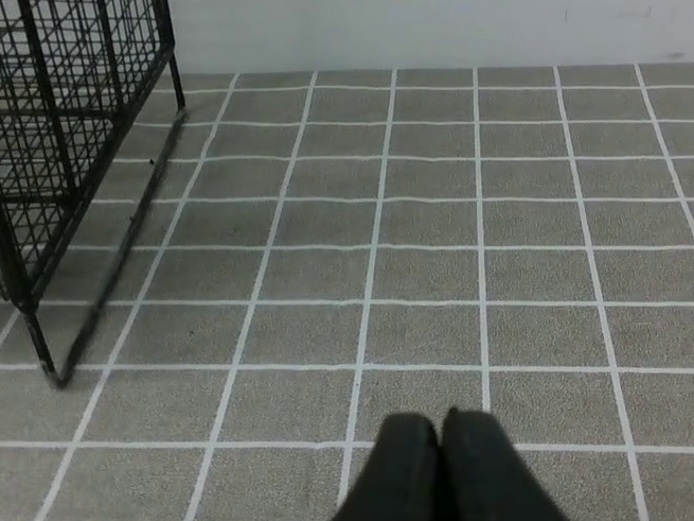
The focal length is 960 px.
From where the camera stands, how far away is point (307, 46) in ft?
1.933

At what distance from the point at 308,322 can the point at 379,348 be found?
0.034m

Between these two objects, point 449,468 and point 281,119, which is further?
point 281,119

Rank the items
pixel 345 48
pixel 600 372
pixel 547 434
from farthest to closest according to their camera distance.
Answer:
pixel 345 48 → pixel 600 372 → pixel 547 434

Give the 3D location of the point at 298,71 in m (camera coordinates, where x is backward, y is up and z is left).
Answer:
(-0.601, 0.118, 0.030)

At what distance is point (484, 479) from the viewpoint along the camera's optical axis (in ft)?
0.314

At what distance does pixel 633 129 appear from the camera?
0.513 meters

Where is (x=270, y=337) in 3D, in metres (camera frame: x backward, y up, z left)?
(-0.390, -0.031, 0.031)

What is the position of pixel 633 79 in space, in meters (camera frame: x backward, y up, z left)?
(-0.563, 0.108, -0.171)

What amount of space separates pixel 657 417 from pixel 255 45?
35.6 cm

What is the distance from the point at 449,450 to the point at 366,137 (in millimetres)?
432

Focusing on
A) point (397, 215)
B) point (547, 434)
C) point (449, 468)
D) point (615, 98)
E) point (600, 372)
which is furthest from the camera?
point (615, 98)

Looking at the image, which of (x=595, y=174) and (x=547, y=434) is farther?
(x=595, y=174)

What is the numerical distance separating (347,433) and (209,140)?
24.0 cm

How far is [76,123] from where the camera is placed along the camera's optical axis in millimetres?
495

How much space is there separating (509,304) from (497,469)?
30.5cm

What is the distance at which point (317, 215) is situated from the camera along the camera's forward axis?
1.518ft

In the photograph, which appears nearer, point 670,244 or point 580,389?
point 580,389

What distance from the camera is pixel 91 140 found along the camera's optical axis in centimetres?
49.2

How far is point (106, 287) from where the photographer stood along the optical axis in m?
0.426

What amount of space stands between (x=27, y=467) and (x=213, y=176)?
7.83 inches

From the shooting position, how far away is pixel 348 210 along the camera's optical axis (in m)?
0.464

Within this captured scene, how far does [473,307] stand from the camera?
1.300ft
